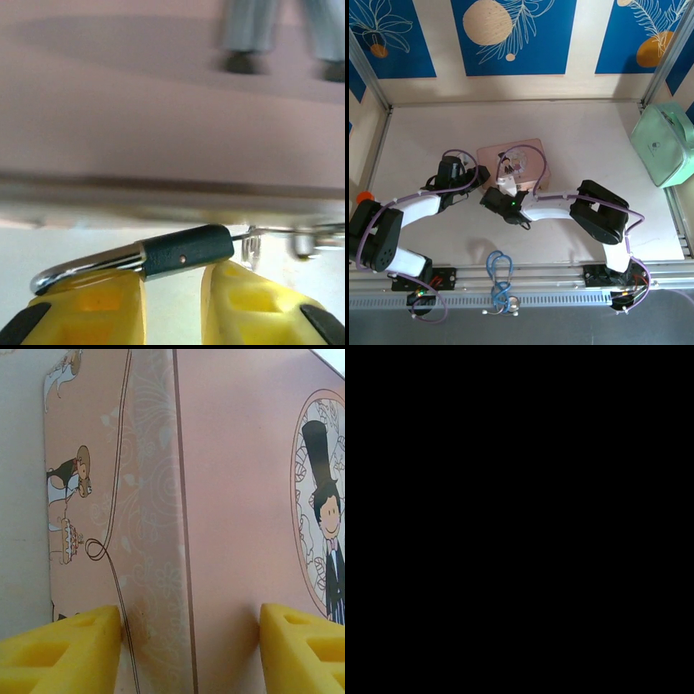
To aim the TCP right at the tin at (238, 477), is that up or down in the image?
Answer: Up.
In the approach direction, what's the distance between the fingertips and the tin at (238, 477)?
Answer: Approx. 0.022 meters.
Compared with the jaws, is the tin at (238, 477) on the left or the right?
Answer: Right.
